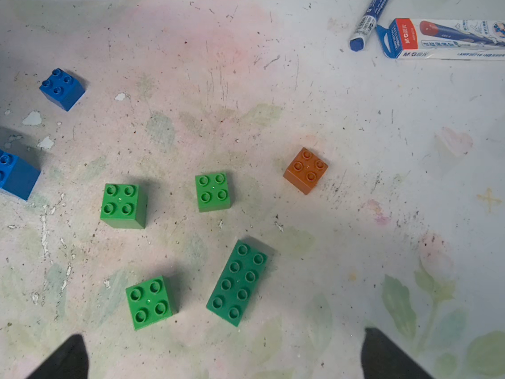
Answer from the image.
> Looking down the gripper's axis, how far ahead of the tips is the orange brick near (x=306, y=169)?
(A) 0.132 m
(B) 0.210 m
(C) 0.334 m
(B)
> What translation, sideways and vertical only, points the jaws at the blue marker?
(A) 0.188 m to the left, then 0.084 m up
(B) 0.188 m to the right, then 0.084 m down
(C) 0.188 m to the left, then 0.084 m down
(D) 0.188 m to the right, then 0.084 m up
(D)
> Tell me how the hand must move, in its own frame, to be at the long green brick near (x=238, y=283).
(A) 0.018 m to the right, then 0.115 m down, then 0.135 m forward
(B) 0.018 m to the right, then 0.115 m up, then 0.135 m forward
(A)
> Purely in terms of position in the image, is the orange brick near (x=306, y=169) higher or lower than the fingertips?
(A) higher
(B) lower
(A)
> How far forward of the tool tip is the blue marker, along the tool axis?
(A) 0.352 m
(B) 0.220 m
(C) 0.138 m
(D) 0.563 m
(A)
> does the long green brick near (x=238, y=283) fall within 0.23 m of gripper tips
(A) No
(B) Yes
(B)
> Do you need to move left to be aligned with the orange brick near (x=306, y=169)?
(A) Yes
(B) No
(B)
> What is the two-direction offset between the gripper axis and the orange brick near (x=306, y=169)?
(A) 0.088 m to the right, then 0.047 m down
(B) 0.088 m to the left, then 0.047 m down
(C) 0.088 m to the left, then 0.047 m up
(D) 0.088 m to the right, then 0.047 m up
(A)
